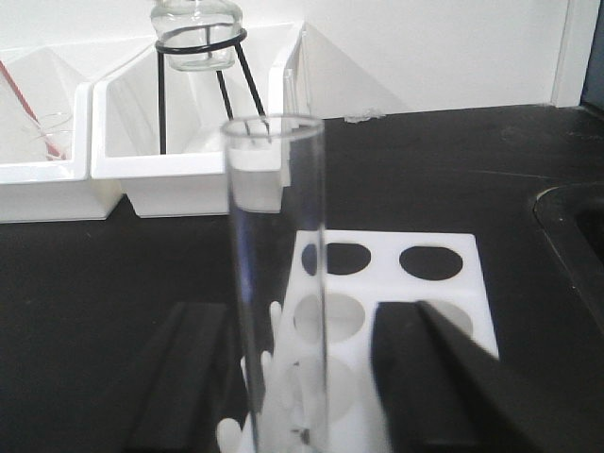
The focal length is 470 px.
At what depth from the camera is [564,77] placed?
50.9 cm

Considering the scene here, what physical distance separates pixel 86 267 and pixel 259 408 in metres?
0.298

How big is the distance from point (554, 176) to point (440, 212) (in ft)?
0.362

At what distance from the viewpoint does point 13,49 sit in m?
0.558

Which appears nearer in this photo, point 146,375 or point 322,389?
point 146,375

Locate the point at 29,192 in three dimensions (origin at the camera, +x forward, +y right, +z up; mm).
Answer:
(401, -232, 17)

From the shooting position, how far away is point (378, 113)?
1.820 feet

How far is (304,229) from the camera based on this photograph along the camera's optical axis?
0.101m

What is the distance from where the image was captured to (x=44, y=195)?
40.2 centimetres

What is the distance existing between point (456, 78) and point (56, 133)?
435 millimetres

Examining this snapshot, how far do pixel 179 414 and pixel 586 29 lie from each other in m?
0.551

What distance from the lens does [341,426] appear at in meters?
0.124

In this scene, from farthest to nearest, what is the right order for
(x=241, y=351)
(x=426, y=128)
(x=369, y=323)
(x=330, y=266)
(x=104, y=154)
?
(x=426, y=128), (x=104, y=154), (x=241, y=351), (x=330, y=266), (x=369, y=323)

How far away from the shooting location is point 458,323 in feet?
0.517

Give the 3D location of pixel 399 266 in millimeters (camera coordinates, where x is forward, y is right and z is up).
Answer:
(177, 36, -20)

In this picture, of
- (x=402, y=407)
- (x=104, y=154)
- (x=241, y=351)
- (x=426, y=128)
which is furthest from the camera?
(x=426, y=128)

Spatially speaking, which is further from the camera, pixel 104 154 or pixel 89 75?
pixel 89 75

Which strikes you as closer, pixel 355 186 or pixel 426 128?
pixel 355 186

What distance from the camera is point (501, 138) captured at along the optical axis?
47.3 cm

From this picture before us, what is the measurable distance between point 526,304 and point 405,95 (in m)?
0.325

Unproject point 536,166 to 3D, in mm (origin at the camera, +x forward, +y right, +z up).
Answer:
(419, 206, 41)

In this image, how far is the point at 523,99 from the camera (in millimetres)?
536

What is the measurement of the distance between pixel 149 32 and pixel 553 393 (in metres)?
0.515
